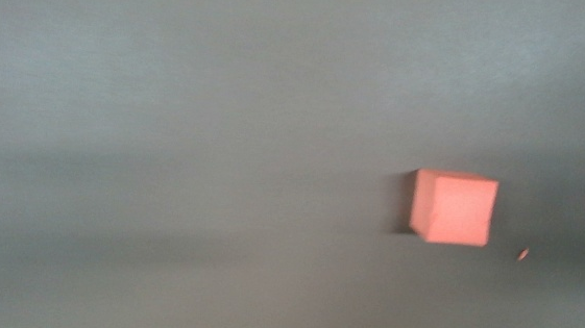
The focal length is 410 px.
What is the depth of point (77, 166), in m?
0.409
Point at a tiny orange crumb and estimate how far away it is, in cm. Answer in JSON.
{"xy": [521, 254], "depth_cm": 45.0}
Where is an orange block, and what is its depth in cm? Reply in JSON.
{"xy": [455, 207], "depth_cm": 37.4}
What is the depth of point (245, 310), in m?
0.456
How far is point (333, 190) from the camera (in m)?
0.424
